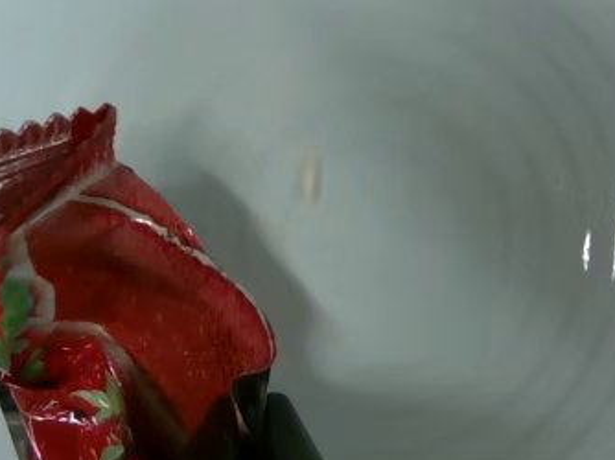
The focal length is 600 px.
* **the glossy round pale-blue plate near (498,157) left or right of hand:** Right
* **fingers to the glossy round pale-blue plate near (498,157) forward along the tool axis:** 2.9 cm
